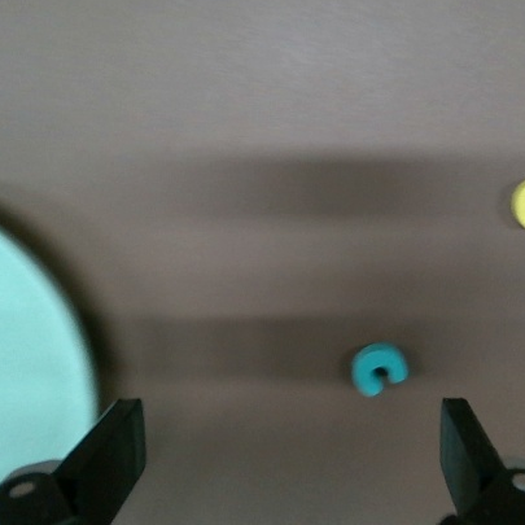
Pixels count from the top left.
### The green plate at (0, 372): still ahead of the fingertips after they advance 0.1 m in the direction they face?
No

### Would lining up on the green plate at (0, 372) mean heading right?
No

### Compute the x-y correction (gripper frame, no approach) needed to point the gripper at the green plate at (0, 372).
Left 0.154 m / down 0.023 m

